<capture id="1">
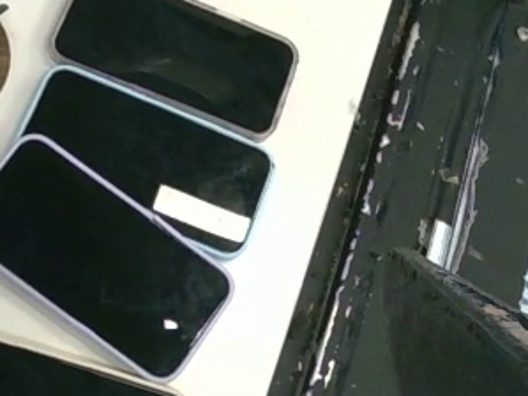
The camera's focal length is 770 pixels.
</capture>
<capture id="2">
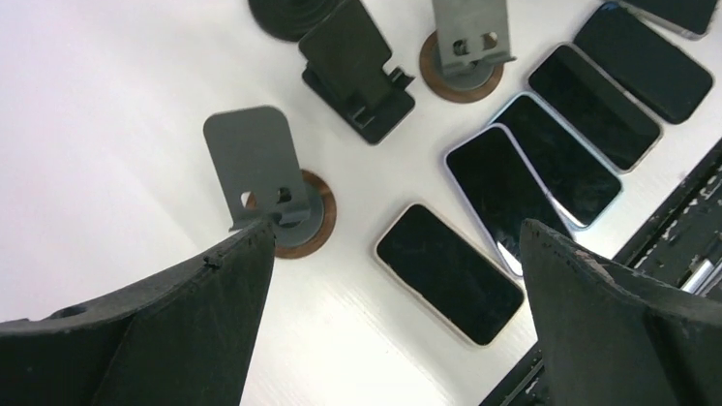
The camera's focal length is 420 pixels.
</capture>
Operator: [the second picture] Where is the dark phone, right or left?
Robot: Right.
